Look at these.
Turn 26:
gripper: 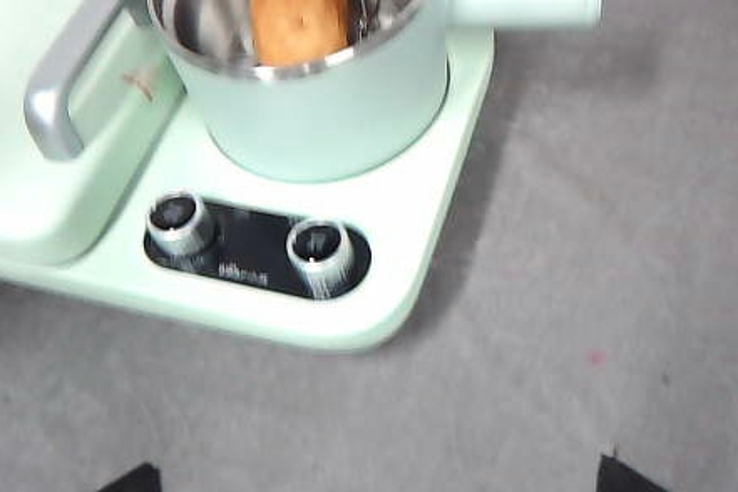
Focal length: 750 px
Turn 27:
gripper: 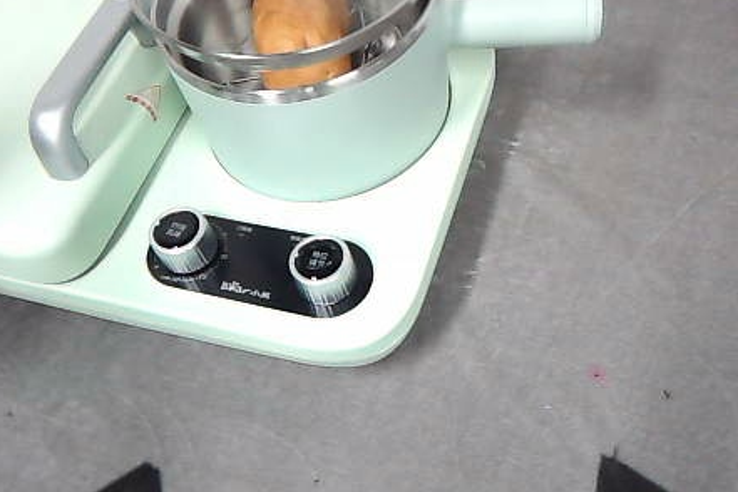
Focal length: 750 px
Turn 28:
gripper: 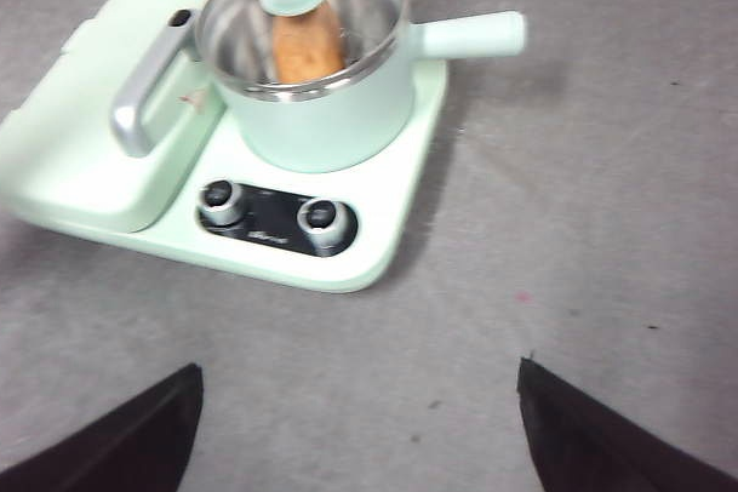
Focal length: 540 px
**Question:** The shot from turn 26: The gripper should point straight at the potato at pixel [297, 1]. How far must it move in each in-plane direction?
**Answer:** 0.042 meters left and 0.077 meters up in the gripper's frame.

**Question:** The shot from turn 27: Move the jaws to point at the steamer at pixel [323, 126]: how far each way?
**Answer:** Shift 0.028 meters left and 0.018 meters up.

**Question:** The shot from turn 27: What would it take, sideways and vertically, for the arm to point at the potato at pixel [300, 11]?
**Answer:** Go 0.040 meters left and 0.073 meters up.

